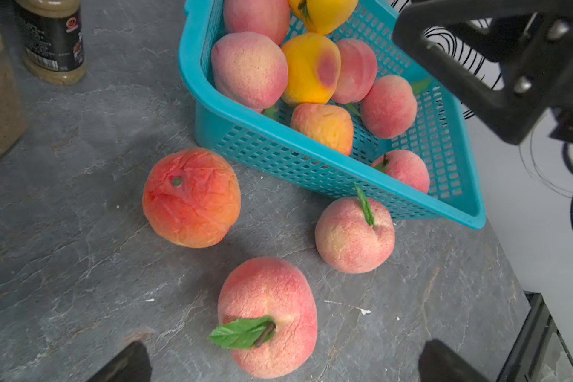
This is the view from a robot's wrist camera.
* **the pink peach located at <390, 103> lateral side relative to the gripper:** right
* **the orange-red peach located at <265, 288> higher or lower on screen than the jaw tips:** higher
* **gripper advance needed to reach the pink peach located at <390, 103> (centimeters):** 32.5
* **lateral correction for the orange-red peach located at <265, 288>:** left
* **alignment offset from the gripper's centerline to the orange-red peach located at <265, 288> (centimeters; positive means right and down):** -1.3, 5.7
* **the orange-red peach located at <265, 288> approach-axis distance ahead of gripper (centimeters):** 8.5
